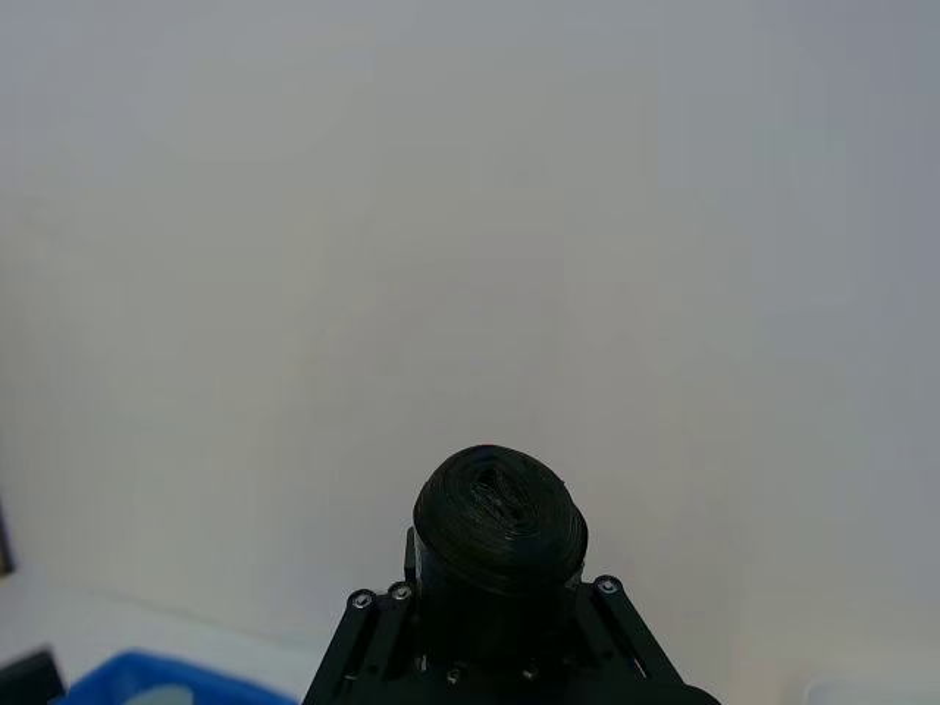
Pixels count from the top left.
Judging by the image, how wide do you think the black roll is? Around 0.034 meters
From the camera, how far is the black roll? Around 0.115 meters
